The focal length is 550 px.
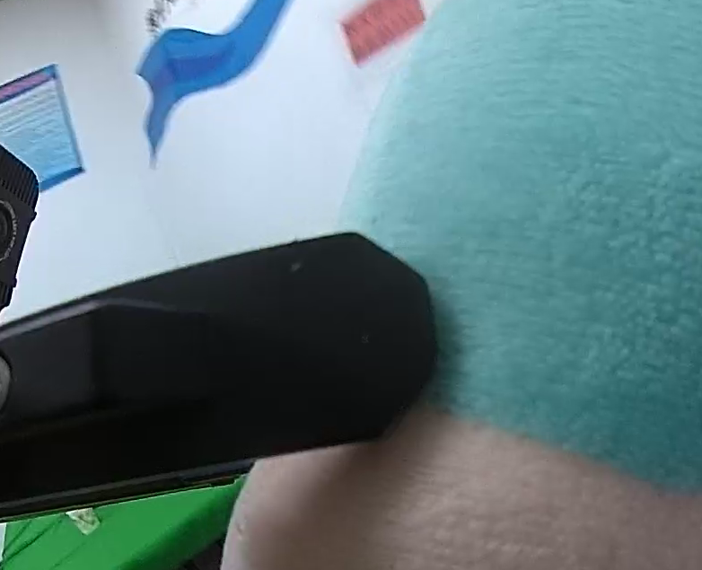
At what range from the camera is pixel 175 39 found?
1.861m

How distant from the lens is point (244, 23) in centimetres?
149.8

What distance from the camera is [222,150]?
1.820 meters

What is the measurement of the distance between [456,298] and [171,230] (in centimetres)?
250.2

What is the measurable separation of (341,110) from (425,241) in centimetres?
129.6

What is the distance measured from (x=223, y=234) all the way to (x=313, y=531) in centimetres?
202.7

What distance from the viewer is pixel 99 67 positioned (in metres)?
2.340

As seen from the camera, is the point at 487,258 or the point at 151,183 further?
the point at 151,183

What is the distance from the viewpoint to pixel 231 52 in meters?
1.598

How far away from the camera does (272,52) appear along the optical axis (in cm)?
143.6

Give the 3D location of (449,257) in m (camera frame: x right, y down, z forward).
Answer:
(0.011, -0.003, 0.060)

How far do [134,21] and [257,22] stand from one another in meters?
1.064

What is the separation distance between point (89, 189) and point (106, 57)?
26.24 inches

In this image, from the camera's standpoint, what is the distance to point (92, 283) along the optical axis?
2289 millimetres

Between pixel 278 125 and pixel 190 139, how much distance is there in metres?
0.625

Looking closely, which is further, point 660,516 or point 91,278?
point 91,278

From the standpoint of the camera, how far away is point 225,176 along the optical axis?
6.105ft

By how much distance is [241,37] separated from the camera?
153.0 cm

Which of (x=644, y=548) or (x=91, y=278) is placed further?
(x=91, y=278)

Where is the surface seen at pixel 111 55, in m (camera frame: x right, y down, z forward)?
(-1.193, -1.166, 2.373)

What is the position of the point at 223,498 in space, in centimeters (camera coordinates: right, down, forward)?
(-27.8, 42.2, 107.7)
